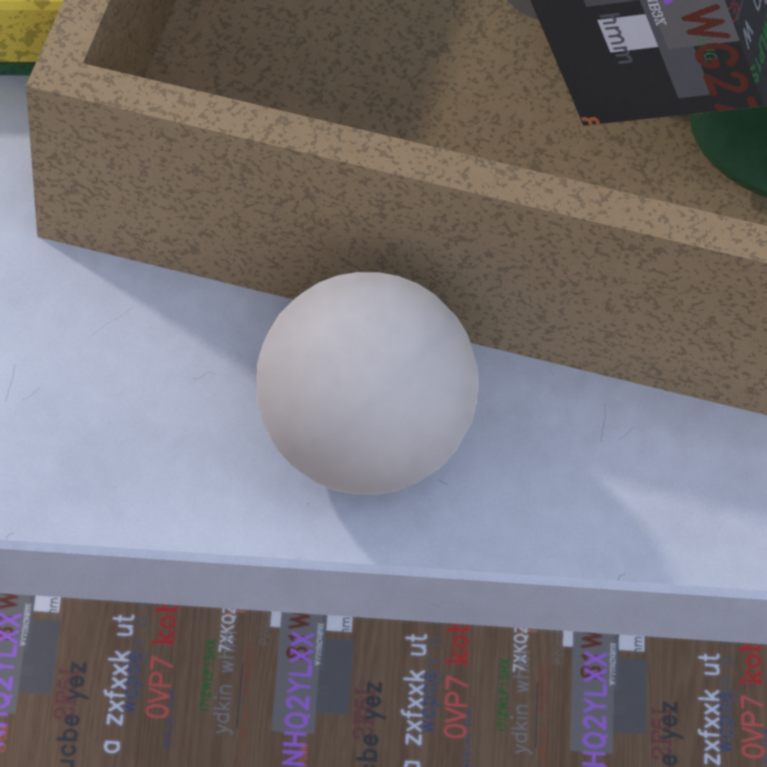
What's the front-to-back distance from pixel (650,334) to pixel (202,755), relative to the camera? [millimetres] A rough figure will do. Say it as you would aloud.
Seven hundred eleven millimetres

Give me the depth of pixel (103,188). [millimetres] A rough figure will do. Say it as you would aloud.
One thousand twenty-eight millimetres

How far away does the ball at (367,383) sit from the point where this was shot? [millimetres] A rough figure will do. Say it as you would aloud.
Nine hundred fifty-seven millimetres

Range to pixel (191,60)? [millimetres] A rough figure will do. Say it as you would aloud.
One thousand one hundred millimetres

I'd like the distance from the camera to pixel (599,256). [millimetres] A rough figure will do. Say it as you would aloud.
Nine hundred eighty-nine millimetres

What depth would a depth sensor at the camera report for pixel (443,71)? [millimetres] A rough figure will do. Say it as you would aloud.
One thousand one hundred one millimetres

From the viewpoint of this shot, is pixel (666,350) under 720 millimetres away? (yes/no)
No

